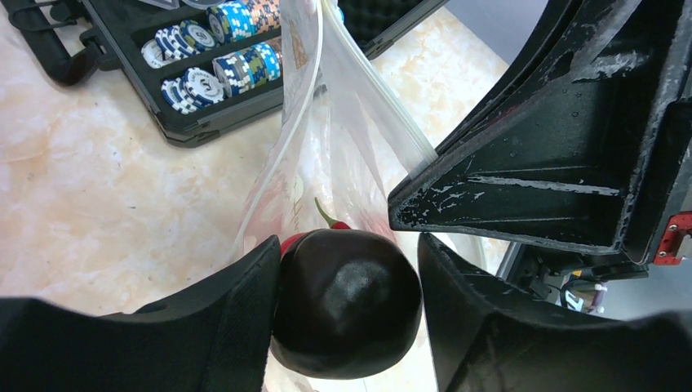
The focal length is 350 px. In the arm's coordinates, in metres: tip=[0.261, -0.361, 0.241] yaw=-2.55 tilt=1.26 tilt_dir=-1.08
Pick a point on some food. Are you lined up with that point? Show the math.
Food: at (347, 318)
Where the gripper would land if lowered vertically: (351, 241)
Gap right in the image ≈ -0.007 m
Gap up in the image ≈ -0.032 m
Image right, in the arm's axes = (cos(yaw), sin(yaw)) = (cos(-2.55), sin(-2.55)) = (-0.830, -0.558)
Image up, in the arm's axes = (-sin(yaw), cos(yaw)) = (0.558, -0.830)
Move = gap right × image right + gap up × image up = -0.007 × (-0.830, -0.558) + (-0.032) × (0.558, -0.830) = (-0.012, 0.030) m
Target = tip + move = (0.261, -0.361) + (-0.012, 0.030) = (0.249, -0.331) m
Distance to move = √((-0.012)² + 0.030²) = 0.032 m
Lined up (within 0.02 m)? 0.032 ≥ 0.02, so no
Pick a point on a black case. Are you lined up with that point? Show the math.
Black case: at (126, 20)
Where the gripper would land if lowered vertically: (351, 241)
Gap right in the image ≈ -0.170 m
Gap up in the image ≈ 0.233 m
Image right, in the arm's axes = (cos(yaw), sin(yaw)) = (cos(-2.55), sin(-2.55)) = (-0.830, -0.558)
Image up, in the arm's axes = (-sin(yaw), cos(yaw)) = (0.558, -0.830)
Move = gap right × image right + gap up × image up = -0.170 × (-0.830, -0.558) + 0.233 × (0.558, -0.830) = (0.271, -0.099) m
Target = tip + move = (0.261, -0.361) + (0.271, -0.099) = (0.532, -0.460) m
Distance to move = √(0.271² + (-0.099)²) = 0.289 m
Lined up (within 0.02 m)? 0.289 ≥ 0.02, so no
